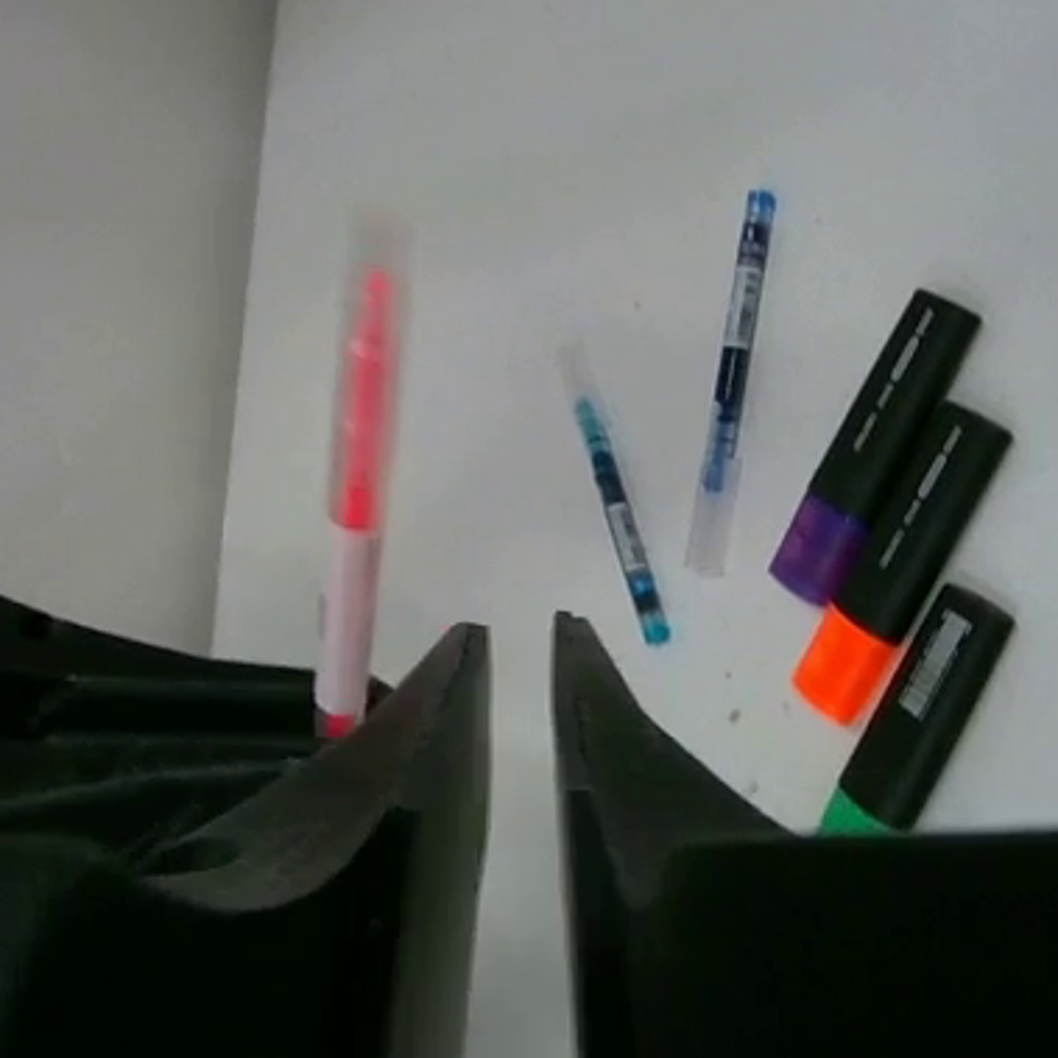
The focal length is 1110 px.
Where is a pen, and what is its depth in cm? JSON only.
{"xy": [707, 545], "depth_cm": 41.7}
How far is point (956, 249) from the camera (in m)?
0.34
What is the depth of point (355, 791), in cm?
8.8
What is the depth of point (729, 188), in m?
0.42
